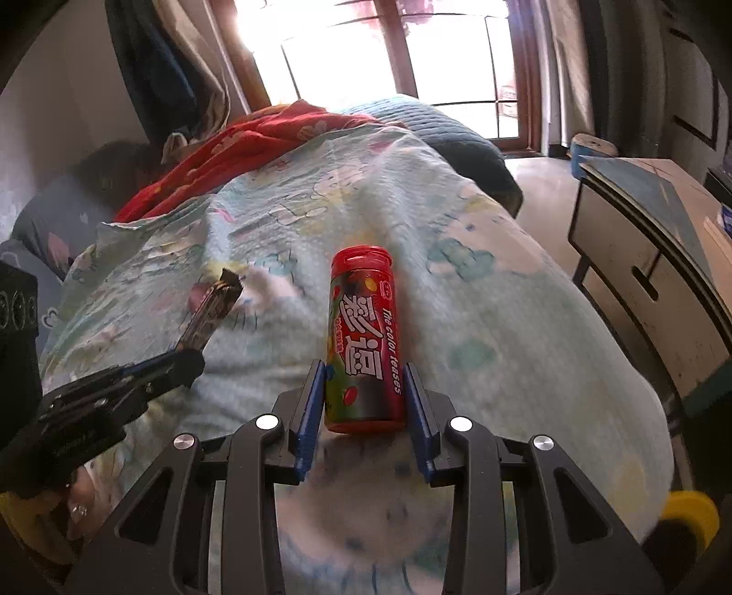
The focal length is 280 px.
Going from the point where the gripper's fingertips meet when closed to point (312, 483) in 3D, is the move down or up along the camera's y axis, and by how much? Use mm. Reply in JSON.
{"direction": "down", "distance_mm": 44}

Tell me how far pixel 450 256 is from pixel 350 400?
117mm

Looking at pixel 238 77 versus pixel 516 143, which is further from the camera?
pixel 516 143

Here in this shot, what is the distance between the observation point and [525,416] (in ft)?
0.34

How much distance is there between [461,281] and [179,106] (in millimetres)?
1321

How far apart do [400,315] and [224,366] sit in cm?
11.4

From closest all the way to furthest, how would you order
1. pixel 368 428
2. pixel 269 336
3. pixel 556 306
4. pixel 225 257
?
pixel 368 428
pixel 556 306
pixel 269 336
pixel 225 257

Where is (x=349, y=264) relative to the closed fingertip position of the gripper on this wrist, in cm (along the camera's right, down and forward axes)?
(-0.9, -5.5, 1.1)

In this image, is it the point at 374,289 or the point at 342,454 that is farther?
the point at 374,289

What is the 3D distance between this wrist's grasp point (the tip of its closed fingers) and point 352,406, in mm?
28

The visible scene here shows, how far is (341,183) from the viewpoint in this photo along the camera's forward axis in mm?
279

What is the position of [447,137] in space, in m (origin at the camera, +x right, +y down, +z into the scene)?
(0.201, -0.397, 0.579)

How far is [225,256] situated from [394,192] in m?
0.16

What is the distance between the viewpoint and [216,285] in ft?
0.51

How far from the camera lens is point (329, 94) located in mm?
1246

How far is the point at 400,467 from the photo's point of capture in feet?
0.34

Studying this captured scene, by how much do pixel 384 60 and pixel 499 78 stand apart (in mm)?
730

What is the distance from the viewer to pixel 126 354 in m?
0.19

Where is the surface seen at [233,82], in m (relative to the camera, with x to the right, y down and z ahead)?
(-0.673, -1.123, 0.998)

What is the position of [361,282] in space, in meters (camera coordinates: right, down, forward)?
(-0.002, -0.009, 0.133)

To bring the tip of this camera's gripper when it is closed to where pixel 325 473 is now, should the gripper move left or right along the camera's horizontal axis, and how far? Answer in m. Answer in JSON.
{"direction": "left", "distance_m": 0.018}

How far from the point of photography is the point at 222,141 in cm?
49.3

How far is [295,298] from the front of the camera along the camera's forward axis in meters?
0.18

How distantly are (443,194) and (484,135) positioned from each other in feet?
5.78

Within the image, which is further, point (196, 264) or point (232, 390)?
point (196, 264)

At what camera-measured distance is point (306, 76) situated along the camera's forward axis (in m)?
1.14

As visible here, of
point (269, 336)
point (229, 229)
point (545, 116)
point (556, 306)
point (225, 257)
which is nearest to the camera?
point (556, 306)
